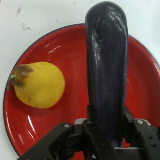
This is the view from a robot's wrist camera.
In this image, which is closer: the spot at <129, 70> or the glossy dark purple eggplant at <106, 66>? The glossy dark purple eggplant at <106, 66>
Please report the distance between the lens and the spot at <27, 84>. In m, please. 0.268 m
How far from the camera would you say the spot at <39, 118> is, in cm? 33.6 cm
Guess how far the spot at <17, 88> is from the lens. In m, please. 0.277 m
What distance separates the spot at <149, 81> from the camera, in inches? 12.0 in
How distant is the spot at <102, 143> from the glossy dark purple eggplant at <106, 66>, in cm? 6.2 cm
